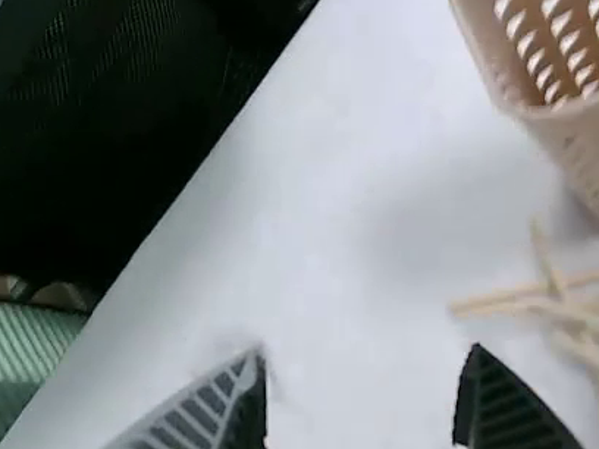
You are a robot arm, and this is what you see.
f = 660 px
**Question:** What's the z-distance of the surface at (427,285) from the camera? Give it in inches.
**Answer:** It's roughly 15.2 inches from the lens.

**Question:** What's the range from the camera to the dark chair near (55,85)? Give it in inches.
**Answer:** That's 18.6 inches.

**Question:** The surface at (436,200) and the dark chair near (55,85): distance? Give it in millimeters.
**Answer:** Roughly 277 millimeters.

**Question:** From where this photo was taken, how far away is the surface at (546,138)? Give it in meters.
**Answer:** Somewhere near 0.244 meters.

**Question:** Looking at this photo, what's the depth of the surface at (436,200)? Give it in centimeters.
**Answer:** Around 39.8 centimeters.

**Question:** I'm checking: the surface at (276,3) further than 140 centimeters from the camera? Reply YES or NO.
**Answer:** NO

